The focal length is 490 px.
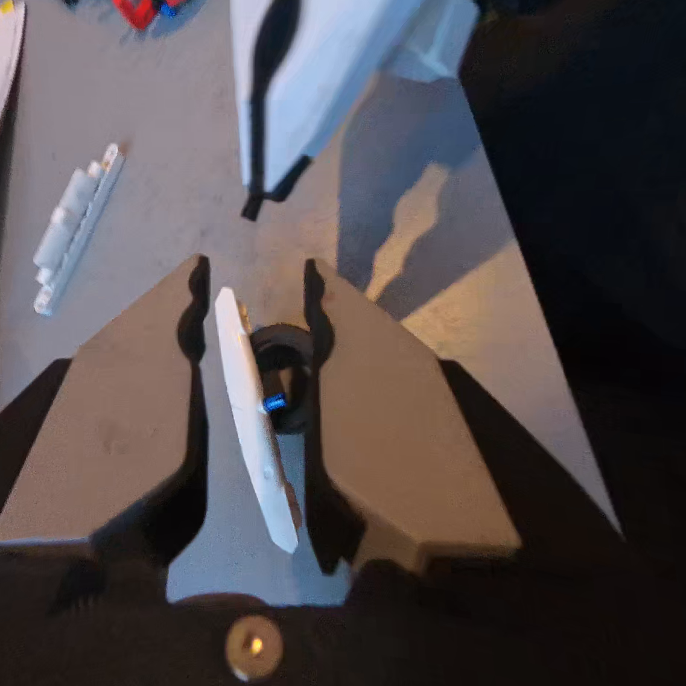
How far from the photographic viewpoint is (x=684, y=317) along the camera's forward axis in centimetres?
27.0

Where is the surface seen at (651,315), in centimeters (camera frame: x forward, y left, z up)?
(27.8, -15.0, 1.6)

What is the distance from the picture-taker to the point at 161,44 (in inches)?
10.50

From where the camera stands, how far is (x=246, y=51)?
0.409 ft

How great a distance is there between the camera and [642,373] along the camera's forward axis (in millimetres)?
280

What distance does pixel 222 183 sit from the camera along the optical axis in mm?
238

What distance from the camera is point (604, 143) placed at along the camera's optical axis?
0.281 m

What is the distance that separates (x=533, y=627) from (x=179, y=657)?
0.039 metres

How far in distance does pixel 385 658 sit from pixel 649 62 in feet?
1.049

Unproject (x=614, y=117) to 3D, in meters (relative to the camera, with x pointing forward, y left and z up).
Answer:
(0.279, -0.138, 0.121)

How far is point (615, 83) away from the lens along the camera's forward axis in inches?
11.01

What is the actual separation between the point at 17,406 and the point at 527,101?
0.316 m

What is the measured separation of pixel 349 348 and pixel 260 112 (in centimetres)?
7.4

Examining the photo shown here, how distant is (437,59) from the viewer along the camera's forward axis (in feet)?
0.462

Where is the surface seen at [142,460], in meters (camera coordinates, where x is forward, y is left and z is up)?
(0.071, 0.031, -0.018)

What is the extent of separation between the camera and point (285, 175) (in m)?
0.127
